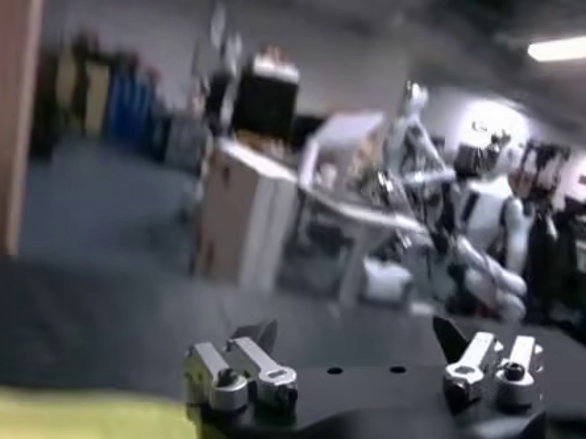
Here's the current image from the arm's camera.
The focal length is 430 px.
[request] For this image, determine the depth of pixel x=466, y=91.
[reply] 5.46m
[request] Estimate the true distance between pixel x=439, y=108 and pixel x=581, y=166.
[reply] 1.97m
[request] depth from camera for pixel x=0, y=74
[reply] 1.22m
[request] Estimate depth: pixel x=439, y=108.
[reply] 5.51m
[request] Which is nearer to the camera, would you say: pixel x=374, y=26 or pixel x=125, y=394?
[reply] pixel x=125, y=394
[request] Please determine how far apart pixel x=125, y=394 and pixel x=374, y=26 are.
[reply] 5.90m
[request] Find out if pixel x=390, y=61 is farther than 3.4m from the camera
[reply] yep
